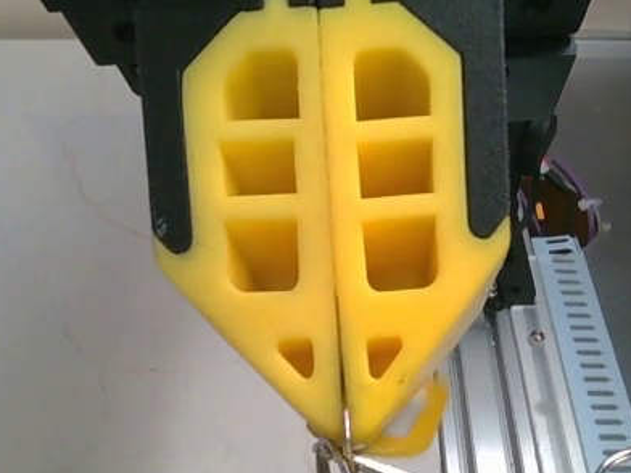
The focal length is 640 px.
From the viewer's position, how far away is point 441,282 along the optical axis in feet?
0.28

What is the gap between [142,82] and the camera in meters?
0.09

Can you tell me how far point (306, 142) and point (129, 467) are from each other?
35.9 centimetres

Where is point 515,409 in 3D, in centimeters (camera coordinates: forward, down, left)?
(40.4, 11.4, -13.3)

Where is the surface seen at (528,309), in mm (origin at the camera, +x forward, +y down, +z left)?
(461, 55, -159)

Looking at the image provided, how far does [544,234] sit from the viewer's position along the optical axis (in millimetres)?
517

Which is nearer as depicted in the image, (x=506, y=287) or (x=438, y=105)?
(x=438, y=105)

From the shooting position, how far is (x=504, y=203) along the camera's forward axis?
0.09m

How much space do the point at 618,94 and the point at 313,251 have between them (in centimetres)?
66.3

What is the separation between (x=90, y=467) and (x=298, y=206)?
14.33 inches

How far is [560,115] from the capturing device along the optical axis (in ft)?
2.06

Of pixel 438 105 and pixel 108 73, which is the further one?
pixel 108 73

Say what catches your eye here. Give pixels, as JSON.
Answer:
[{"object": "keyring", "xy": [351, 460]}]

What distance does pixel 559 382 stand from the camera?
417 mm

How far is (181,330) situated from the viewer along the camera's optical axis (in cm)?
46.2

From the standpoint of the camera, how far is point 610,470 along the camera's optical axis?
36.8 cm

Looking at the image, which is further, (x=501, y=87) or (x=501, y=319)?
(x=501, y=319)

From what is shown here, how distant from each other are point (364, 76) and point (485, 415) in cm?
35.7
